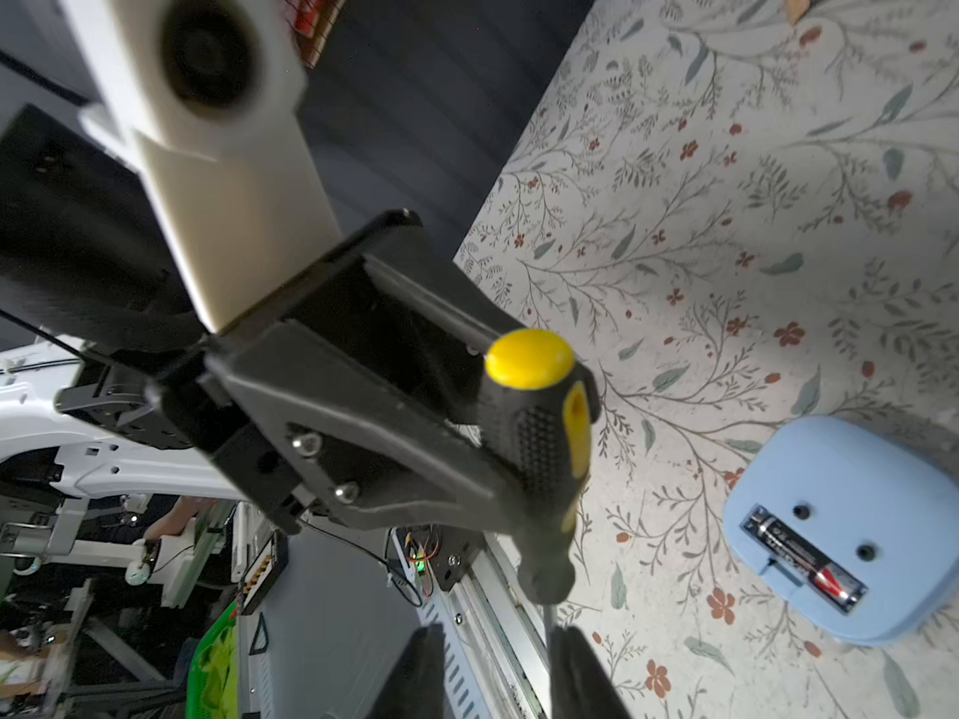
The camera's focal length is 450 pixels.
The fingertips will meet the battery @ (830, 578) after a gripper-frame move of 0.160 metres to the right, 0.086 metres down and 0.098 metres forward.
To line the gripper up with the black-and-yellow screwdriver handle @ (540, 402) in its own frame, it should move 0.007 metres to the right and 0.046 metres up.
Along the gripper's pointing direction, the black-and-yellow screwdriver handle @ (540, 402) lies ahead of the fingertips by 0.016 metres.
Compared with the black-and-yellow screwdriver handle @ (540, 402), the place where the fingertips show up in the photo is lower.
